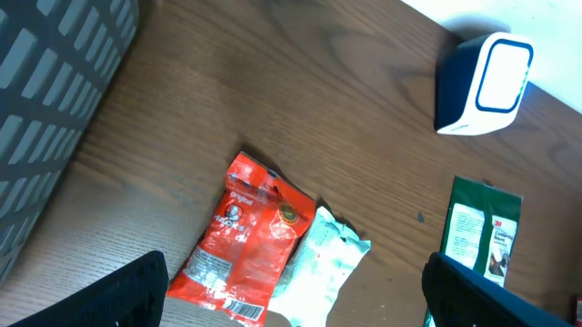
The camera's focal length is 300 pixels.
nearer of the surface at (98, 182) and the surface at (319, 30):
The surface at (98, 182)
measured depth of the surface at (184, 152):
12.5 inches
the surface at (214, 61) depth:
13.0 inches
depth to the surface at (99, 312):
2.5 inches
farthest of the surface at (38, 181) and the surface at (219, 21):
The surface at (219, 21)
